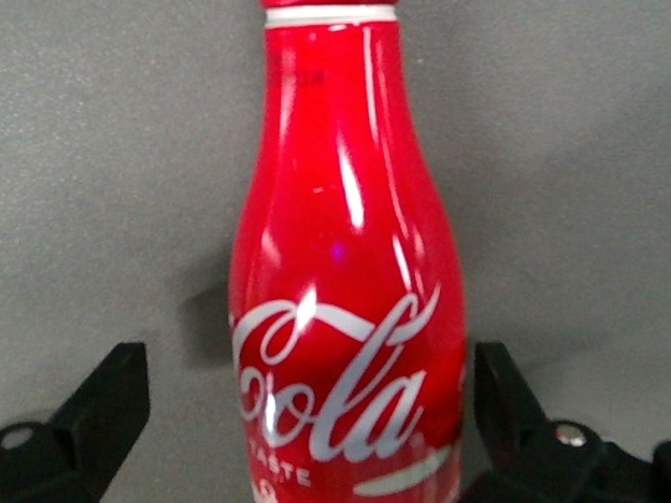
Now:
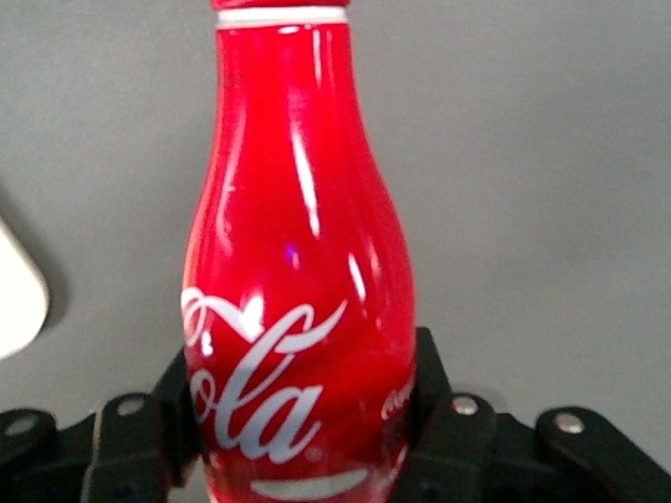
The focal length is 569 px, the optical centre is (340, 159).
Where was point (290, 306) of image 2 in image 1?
moved
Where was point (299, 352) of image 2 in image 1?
moved
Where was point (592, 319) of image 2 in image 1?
out of view
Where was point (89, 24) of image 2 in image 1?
out of view
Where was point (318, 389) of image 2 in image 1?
moved
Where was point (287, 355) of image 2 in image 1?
moved
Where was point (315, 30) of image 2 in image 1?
moved
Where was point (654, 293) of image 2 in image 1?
out of view
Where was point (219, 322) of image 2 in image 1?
moved
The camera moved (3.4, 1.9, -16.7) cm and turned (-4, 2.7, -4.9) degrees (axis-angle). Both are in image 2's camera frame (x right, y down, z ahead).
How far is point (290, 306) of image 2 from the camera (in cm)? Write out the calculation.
In image 1: it moved, so can't triangulate
Estimated depth ≈ 10.1 cm
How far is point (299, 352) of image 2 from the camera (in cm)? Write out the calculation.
In image 1: it moved, so can't triangulate
Estimated depth ≈ 10.2 cm
